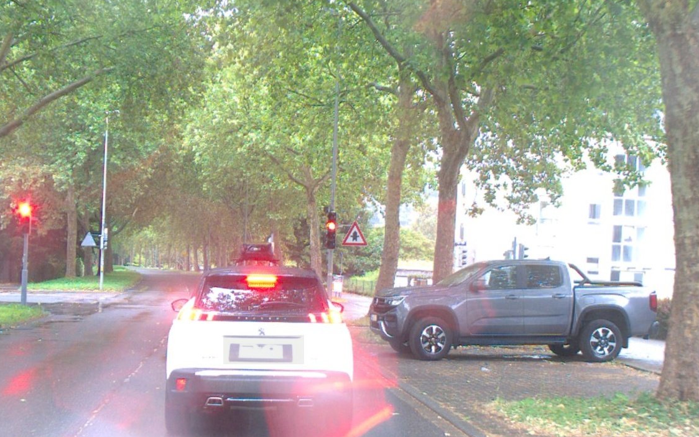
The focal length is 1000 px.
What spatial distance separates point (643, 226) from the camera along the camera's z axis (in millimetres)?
59926

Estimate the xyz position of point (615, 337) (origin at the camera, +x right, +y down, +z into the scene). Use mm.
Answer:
(4955, 2131, 19058)

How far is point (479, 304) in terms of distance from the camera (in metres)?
18.5

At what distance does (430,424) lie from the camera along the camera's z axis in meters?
10.3

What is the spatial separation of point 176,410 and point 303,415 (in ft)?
3.70

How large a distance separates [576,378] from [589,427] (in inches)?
223

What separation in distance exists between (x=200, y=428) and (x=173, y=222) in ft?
6.04

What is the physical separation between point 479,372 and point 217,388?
26.3 feet

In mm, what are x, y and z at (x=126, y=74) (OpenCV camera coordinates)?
(-6822, -4208, 30561)

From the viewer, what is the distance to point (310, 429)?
8865mm

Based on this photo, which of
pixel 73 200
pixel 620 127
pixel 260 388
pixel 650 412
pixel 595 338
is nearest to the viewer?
pixel 260 388

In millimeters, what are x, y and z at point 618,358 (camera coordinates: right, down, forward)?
(4810, 2407, 18254)

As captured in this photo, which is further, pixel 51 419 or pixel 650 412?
pixel 650 412

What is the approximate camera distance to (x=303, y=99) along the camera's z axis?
124ft

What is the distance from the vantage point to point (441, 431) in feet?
32.0

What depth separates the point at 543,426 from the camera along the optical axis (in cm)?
1002

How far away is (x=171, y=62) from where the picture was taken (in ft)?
104

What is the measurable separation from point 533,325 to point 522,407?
25.5 feet

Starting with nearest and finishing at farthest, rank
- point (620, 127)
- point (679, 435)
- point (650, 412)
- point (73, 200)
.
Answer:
point (679, 435), point (650, 412), point (620, 127), point (73, 200)

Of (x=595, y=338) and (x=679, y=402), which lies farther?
(x=595, y=338)

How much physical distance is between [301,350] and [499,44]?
8.94m

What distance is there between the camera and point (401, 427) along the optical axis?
30.0ft

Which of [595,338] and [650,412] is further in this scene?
[595,338]
